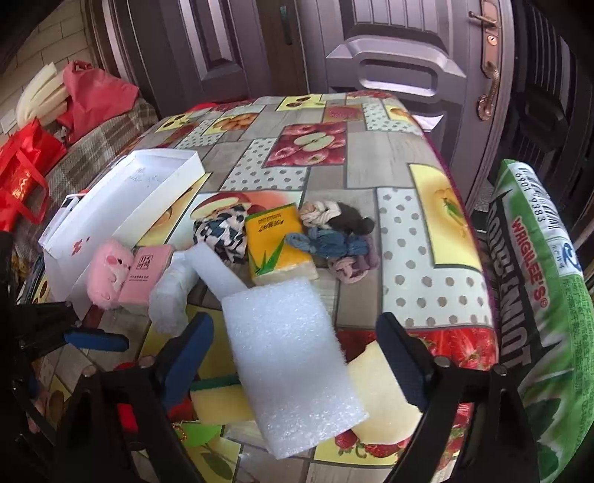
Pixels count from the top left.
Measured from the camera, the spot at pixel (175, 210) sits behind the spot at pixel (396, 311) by 126 millimetres.
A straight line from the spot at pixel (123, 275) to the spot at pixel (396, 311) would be 259 millimetres long.
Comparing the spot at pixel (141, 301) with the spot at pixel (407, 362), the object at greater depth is the spot at pixel (141, 301).
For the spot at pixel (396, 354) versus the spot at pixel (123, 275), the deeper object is the spot at pixel (123, 275).
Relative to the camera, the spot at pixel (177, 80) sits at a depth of 721 millimetres.
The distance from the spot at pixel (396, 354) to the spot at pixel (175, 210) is 312 millimetres.
